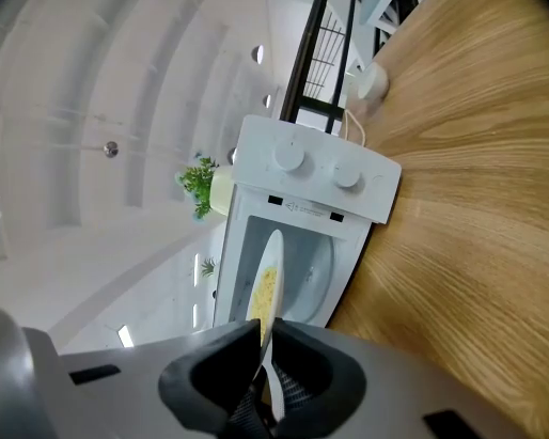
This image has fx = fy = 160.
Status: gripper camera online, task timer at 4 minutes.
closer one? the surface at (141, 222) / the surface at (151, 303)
the surface at (141, 222)
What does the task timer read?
4 minutes
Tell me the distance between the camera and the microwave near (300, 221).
25.6 cm
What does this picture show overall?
A gripper holds a white dish of yellow food in front of a small white microwave on a wood-grain surface, with plants and a white ceiling behind.
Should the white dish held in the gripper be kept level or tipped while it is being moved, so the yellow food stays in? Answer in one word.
Level
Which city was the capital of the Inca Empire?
The capital of the Inca Empire was Cusco.
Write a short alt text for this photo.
Gripper holding food near a toy-like microwave
